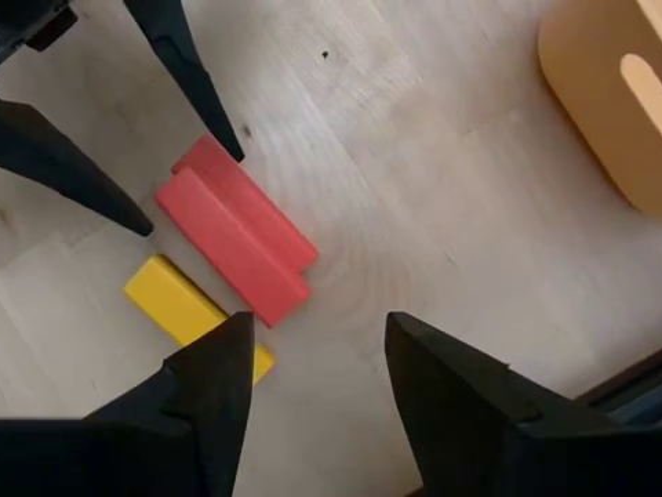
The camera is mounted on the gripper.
Q: Does a leftward nudge carry the yellow block at column 167, row 296 away from the centre or toward the centre of the image?
A: away from the centre
Q: If the image were rotated 180 degrees in its own plane, which side of the red block at column 272, row 289 would the yellow block at column 167, row 296 be on, left or right?
A: right
